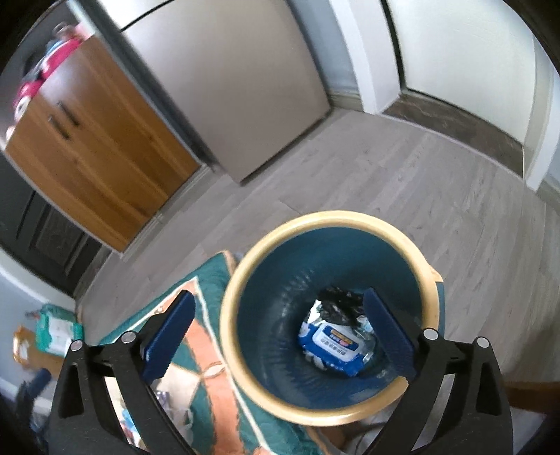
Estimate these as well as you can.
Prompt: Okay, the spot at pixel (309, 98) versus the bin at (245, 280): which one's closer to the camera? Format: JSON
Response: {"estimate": "bin at (245, 280)"}

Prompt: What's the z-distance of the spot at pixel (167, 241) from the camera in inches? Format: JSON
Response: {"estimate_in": 34.0}

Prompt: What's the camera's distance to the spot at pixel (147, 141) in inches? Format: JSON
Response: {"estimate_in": 27.5}

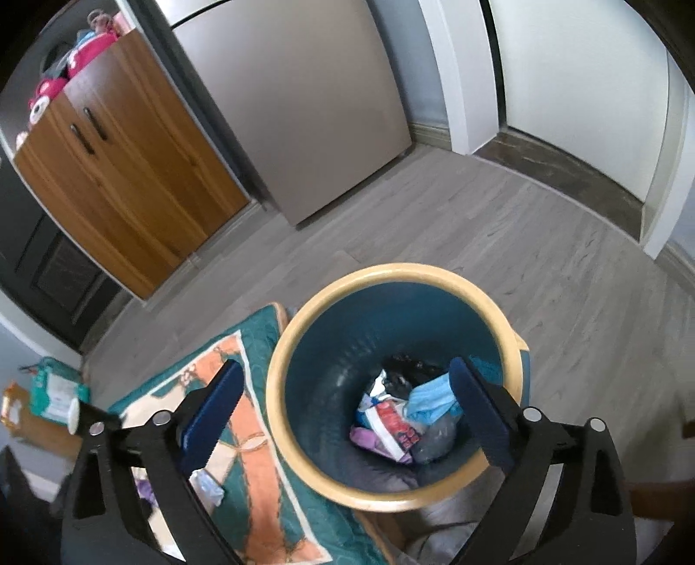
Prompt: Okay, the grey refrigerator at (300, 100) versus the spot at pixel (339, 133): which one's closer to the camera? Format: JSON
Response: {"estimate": "grey refrigerator at (300, 100)"}

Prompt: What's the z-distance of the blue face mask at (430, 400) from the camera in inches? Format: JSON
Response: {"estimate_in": 13.4}

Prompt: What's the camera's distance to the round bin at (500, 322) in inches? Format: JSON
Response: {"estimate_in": 8.9}

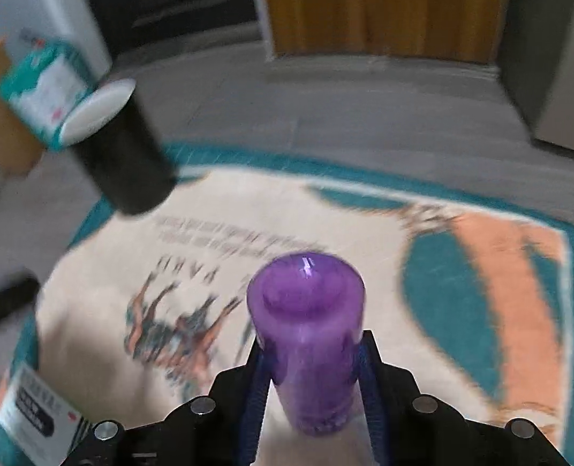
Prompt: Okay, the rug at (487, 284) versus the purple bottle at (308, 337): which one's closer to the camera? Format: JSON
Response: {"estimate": "purple bottle"}

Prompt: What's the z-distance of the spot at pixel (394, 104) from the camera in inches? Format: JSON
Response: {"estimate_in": 29.0}

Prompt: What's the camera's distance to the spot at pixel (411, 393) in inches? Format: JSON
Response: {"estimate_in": 3.0}

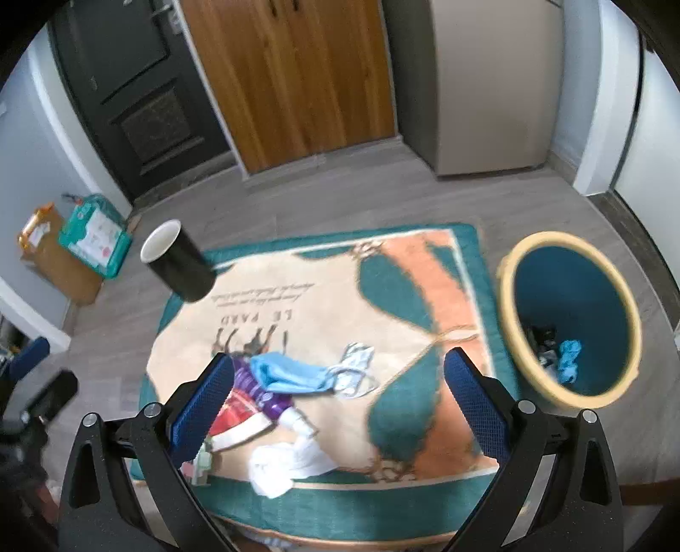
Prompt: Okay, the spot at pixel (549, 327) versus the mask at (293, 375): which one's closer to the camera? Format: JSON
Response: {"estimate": "mask at (293, 375)"}

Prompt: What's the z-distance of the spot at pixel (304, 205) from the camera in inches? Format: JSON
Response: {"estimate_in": 33.6}

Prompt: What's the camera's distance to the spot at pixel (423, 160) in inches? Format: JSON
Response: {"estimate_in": 35.3}

